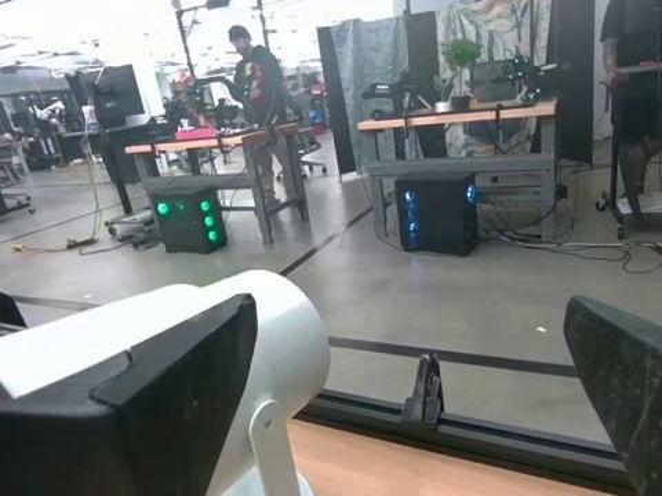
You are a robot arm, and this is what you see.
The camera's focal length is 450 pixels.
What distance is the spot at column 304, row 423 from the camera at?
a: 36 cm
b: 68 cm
a
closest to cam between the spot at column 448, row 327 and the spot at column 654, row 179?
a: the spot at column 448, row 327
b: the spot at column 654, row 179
a
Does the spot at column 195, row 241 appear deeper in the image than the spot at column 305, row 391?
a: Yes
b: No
a
